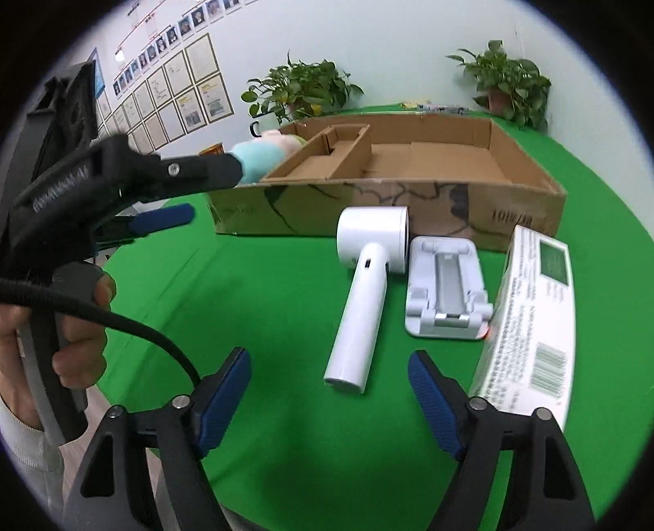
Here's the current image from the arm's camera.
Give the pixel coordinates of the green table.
(266, 294)
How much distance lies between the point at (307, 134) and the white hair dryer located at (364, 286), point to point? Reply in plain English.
In the real scene, the point at (307, 134) and the white hair dryer located at (364, 286) are separated by 50.2 cm, point to point.
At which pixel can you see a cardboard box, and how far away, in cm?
(409, 180), 19.5 cm
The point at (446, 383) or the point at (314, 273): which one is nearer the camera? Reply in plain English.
When the point at (446, 383) and the point at (314, 273) are compared by distance to the camera, the closer is the point at (446, 383).
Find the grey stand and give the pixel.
(448, 290)
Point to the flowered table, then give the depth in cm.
I'd need a view that shows the flowered table, and this one doesn't.
